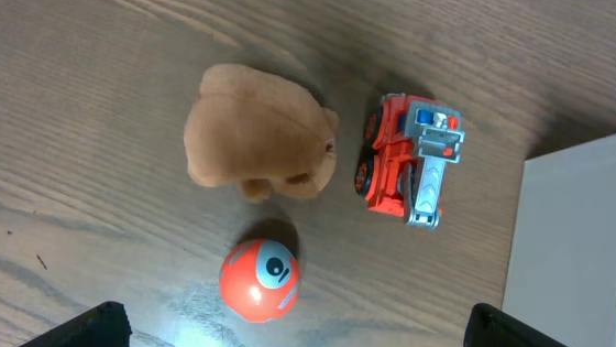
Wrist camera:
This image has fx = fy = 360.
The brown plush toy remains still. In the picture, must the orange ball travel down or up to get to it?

up

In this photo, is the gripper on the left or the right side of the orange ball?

right

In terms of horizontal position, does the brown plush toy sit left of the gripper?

yes

